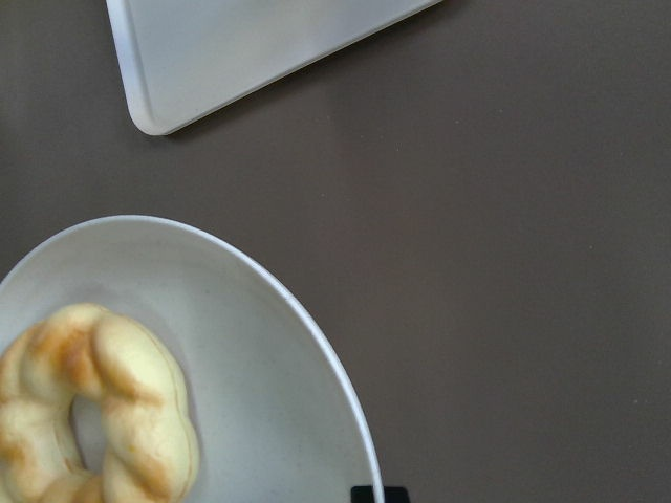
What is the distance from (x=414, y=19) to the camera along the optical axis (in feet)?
1.049

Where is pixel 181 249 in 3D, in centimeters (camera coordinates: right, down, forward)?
(-5.6, 0.0, 17.4)

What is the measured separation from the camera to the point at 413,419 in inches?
12.71

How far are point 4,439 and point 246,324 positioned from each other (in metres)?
0.101

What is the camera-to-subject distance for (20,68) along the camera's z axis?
0.490 metres

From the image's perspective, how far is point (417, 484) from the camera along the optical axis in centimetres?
32.2

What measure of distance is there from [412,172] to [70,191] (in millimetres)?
333

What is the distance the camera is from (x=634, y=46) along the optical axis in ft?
0.878

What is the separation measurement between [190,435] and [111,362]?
0.038 meters

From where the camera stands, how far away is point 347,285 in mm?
342

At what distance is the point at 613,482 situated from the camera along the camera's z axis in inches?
10.79

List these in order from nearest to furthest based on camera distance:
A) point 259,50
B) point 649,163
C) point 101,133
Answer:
point 649,163 → point 259,50 → point 101,133

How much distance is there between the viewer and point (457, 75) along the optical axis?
30.8 centimetres

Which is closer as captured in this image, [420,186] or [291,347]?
[291,347]

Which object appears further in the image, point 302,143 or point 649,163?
point 302,143

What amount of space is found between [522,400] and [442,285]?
8.4 cm

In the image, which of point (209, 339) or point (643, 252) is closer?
point (209, 339)

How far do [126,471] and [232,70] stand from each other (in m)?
0.302

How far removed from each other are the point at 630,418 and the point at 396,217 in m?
0.179

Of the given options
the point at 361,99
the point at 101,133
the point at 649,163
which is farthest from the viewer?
the point at 101,133

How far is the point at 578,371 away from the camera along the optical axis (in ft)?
0.923

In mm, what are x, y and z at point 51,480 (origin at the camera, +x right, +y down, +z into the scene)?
(-106, 86, 179)

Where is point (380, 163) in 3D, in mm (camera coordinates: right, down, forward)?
(30, -59, 331)
